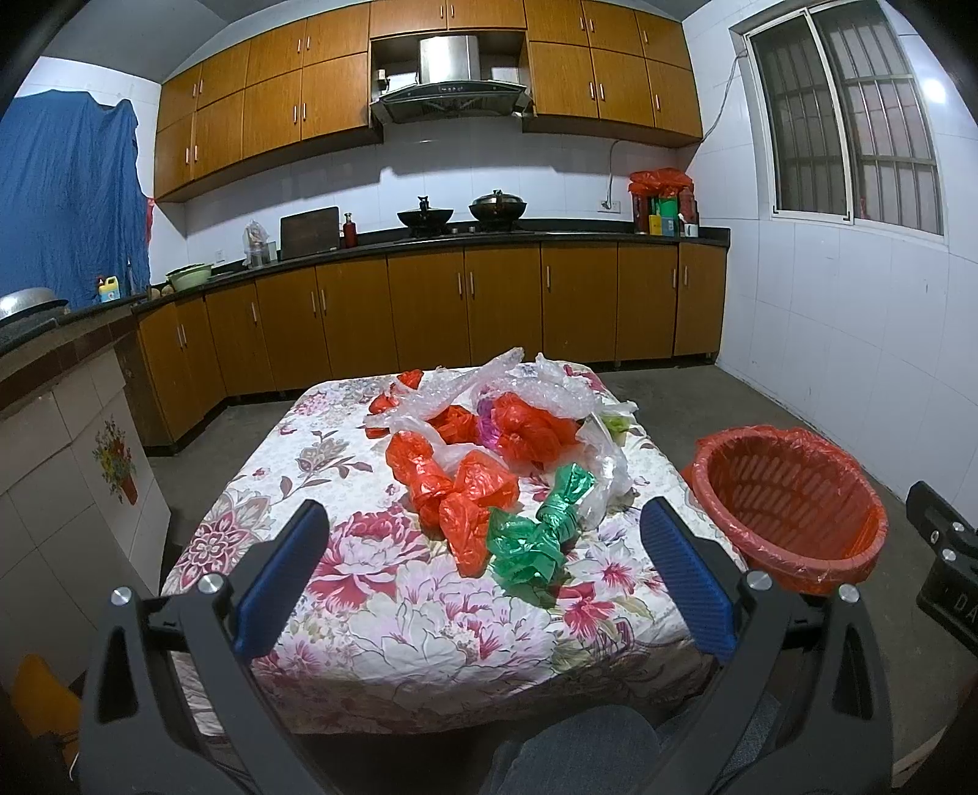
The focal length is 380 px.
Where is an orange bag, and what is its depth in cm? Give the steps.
Position in the image: (531, 434)
Edge pixels: (493, 421), (562, 451)
Size in the image = √((562 - 493)² + (451 - 421)²) = 75 px
Real size ≈ 8.5 cm
Distance from the camera = focal length × real size / size in the image = 380 × 8.5 / 75 = 43.1 cm
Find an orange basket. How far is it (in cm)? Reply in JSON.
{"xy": [793, 501], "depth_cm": 41.0}
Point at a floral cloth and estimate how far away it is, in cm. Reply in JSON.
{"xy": [392, 641], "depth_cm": 22.4}
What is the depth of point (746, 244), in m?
1.59
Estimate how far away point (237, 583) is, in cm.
6.6
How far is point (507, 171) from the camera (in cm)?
205.0
